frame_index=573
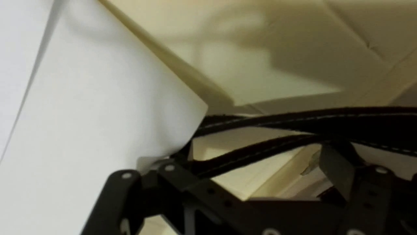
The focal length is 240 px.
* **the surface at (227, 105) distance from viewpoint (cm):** 19
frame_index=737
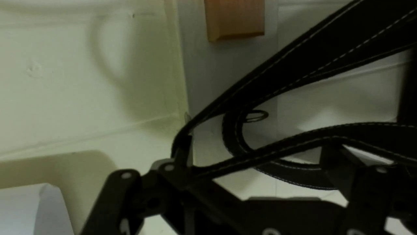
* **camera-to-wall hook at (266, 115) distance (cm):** 23
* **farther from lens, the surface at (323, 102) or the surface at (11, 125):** surface at (323, 102)
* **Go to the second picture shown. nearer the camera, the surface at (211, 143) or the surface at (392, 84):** surface at (211, 143)
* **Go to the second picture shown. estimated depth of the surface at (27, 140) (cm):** 17
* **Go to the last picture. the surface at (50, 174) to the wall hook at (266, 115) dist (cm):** 19
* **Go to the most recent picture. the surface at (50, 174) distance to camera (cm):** 18
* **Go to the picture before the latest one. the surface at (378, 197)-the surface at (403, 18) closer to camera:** surface at (378, 197)
